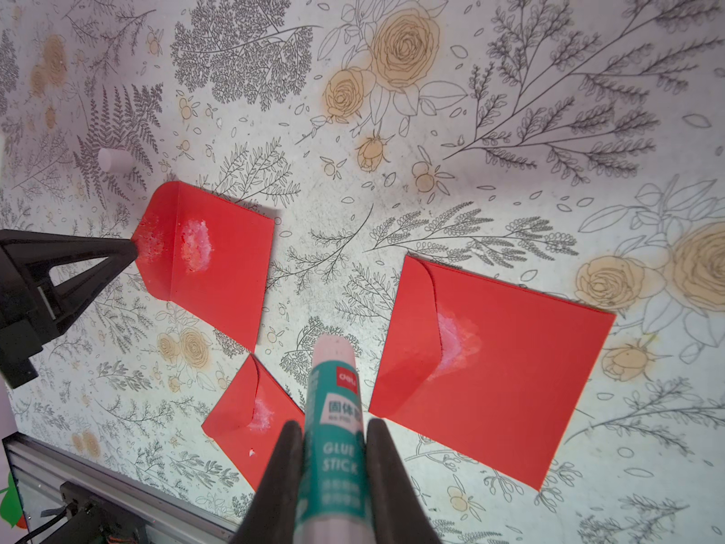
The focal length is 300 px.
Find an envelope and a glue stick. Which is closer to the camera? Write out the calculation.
Envelope: at (490, 352), depth ≈ 18.1 cm
Glue stick: at (333, 512), depth ≈ 6.1 cm
Depths: 6.1 < 18.1
Closer to the camera: glue stick
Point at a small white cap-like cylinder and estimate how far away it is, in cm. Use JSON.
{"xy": [115, 159], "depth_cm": 27.8}
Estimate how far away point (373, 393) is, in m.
0.221
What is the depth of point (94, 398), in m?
0.394
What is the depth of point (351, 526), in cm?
6.2
